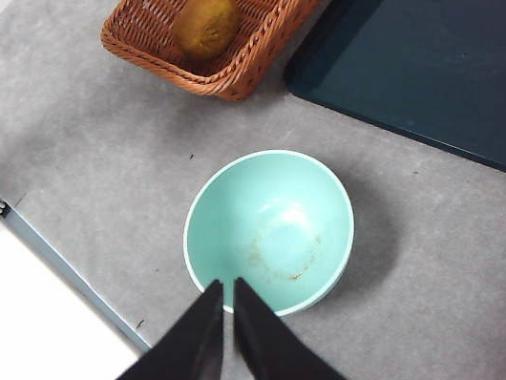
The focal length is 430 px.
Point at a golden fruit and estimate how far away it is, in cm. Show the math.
Location: (207, 21)
Edge pixels: (183, 7), (230, 41)
Span in the image = √((230 - 183)² + (41 - 7)²) = 58 px
True span ≈ 5.6 cm
Depth = focal length × true span / span in the image = 430 × 5.6 / 58 = 41.5 cm
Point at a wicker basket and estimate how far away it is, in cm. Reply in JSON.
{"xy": [246, 56], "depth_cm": 35.5}
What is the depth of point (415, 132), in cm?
33.1
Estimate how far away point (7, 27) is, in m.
0.656
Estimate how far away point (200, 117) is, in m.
0.430
